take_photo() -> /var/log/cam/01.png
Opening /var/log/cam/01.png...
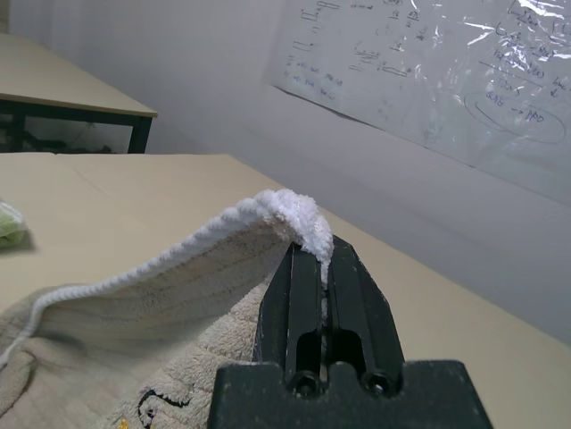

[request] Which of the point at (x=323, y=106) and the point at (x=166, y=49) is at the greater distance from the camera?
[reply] point at (x=166, y=49)
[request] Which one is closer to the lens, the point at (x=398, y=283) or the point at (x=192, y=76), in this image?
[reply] point at (x=398, y=283)
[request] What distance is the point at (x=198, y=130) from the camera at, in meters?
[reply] 1.73
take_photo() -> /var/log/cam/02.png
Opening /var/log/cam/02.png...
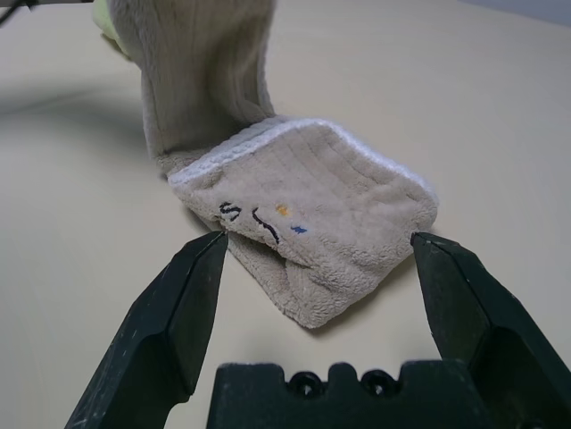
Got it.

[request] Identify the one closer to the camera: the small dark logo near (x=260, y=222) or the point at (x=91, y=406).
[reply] point at (x=91, y=406)
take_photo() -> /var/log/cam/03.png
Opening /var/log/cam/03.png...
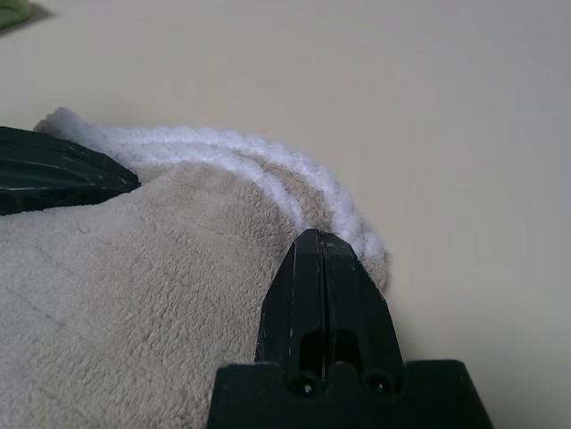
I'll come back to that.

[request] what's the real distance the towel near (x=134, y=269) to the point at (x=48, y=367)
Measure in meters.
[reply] 0.04
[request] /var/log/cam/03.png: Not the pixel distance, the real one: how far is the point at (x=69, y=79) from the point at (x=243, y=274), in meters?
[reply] 0.21
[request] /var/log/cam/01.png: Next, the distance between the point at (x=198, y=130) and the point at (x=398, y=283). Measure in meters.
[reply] 1.28
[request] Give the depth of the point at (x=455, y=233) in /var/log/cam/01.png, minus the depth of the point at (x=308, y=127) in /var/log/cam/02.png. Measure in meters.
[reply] 0.90
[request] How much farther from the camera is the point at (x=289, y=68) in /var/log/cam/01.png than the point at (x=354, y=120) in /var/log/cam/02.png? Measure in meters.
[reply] 1.08
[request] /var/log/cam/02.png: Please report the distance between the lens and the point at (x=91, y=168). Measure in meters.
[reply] 0.26
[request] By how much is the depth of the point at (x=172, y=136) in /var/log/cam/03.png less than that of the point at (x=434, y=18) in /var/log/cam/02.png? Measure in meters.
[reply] 0.54
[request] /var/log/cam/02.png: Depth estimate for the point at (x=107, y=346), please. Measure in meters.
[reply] 0.16
